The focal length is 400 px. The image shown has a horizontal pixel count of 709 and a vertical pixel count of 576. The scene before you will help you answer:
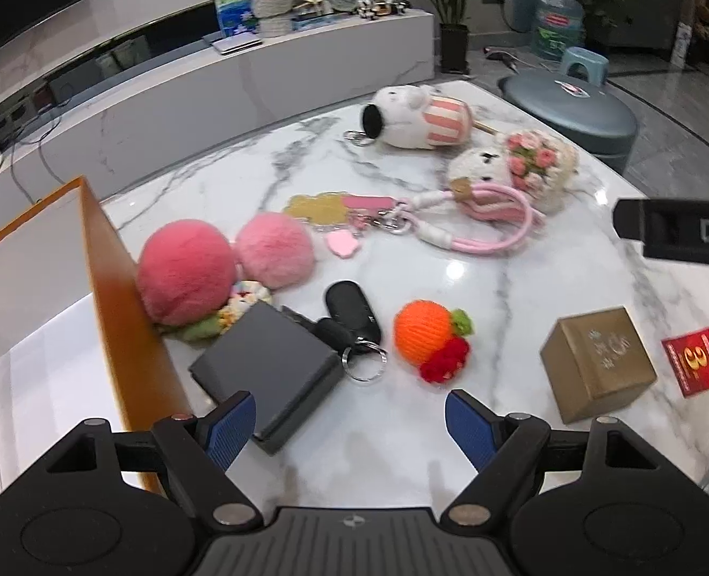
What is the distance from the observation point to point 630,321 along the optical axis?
22.1 centimetres

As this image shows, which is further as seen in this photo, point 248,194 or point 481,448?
point 248,194

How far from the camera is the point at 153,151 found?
118.2 cm

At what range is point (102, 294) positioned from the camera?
0.190 meters

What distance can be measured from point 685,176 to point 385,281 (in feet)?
4.752

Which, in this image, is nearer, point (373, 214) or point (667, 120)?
point (373, 214)

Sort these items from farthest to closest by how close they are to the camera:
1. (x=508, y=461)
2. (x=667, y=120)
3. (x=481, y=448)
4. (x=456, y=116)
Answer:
(x=667, y=120)
(x=456, y=116)
(x=481, y=448)
(x=508, y=461)

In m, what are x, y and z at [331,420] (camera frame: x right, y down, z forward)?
(-0.015, 0.084, 0.246)

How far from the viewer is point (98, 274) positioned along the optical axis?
200 mm

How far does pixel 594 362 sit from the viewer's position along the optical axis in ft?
0.676

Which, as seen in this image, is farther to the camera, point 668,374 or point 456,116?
point 456,116

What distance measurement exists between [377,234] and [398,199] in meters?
0.039

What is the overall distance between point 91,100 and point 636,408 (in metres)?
1.609

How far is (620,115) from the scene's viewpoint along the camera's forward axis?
508 mm

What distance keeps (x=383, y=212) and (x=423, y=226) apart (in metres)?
0.041

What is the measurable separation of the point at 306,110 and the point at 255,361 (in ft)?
4.396

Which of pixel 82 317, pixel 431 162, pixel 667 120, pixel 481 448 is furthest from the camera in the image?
pixel 667 120

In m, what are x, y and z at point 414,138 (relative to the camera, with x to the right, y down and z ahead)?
(0.064, -0.160, 0.407)

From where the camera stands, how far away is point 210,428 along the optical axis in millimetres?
101

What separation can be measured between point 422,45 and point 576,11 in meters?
1.004

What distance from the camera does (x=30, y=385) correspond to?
27.1 centimetres

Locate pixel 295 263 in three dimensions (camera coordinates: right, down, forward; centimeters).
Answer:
(-4.5, -1.8, 30.2)

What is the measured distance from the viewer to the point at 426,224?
13.17 inches
